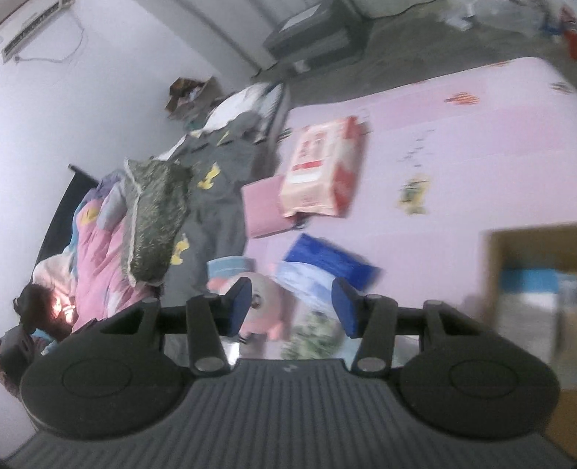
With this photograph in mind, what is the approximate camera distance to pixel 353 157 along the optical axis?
1.412 feet

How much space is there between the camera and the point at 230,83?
92.65 inches

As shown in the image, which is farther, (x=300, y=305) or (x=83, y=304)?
(x=83, y=304)

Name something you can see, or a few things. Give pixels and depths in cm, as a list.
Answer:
- blue pack (323,267): 34.2 cm
- plush (262,304): 37.1 cm

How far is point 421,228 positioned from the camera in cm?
32.3

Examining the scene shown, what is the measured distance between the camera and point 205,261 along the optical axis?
0.49m

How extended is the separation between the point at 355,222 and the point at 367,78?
1271 millimetres

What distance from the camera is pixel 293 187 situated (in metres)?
0.44

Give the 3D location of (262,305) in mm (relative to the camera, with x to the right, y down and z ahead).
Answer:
(-36, 97, 370)

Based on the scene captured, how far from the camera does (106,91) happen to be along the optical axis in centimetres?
198.1

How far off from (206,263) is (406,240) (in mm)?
347

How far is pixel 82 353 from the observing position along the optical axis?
4.9 cm

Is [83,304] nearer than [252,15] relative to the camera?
Yes

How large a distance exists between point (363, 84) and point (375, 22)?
2.731 feet

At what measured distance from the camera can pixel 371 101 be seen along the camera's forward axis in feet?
1.60

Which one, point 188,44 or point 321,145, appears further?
point 188,44

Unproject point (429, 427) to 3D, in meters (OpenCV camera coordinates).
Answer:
(0.027, 0.037, 0.038)

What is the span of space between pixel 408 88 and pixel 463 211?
291mm
